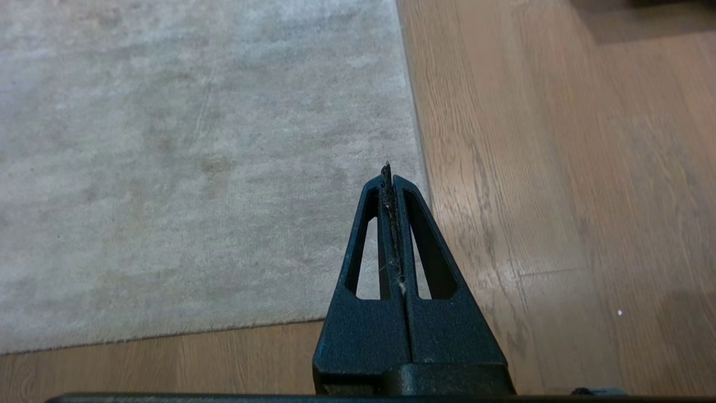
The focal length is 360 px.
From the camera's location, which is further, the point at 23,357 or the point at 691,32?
the point at 691,32

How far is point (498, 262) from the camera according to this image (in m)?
0.672

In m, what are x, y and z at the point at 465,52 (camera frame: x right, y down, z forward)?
(0.250, -0.350, 0.816)

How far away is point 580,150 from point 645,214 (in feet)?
0.558

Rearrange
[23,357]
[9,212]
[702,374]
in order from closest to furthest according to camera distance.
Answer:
[702,374] < [23,357] < [9,212]

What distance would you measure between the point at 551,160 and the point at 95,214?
944 millimetres

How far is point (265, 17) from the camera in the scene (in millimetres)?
870

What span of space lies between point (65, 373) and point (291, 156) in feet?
1.940

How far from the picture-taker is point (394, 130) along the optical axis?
759 millimetres

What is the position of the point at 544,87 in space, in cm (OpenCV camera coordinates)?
(41.3, -26.1, 77.9)

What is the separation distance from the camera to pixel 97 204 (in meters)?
0.744

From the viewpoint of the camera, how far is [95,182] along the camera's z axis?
75.9 cm

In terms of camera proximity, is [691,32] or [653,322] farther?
[691,32]

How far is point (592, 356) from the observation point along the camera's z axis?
24.21 inches

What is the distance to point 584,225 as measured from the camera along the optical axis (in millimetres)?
684

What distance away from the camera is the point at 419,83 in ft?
2.614

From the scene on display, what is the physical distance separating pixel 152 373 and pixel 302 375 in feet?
0.918
